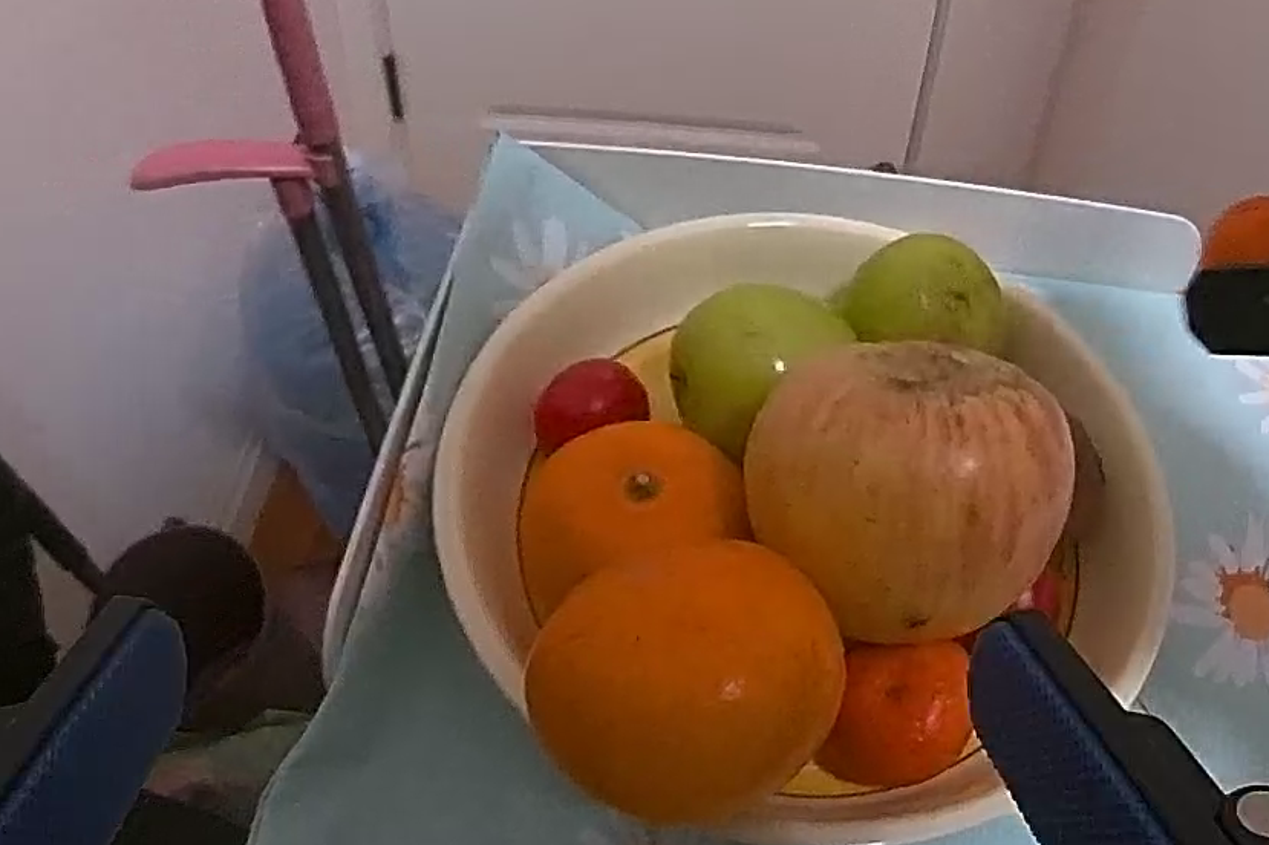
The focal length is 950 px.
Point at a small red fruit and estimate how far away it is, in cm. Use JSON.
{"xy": [590, 404], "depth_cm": 25.2}
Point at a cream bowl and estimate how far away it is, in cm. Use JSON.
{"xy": [1115, 412], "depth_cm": 24.4}
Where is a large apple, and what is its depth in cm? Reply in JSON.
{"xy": [911, 486], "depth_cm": 16.6}
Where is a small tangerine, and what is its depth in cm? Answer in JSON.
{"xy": [903, 707], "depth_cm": 18.7}
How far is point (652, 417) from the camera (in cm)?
28.0
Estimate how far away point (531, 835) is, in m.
0.204
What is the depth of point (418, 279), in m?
0.851
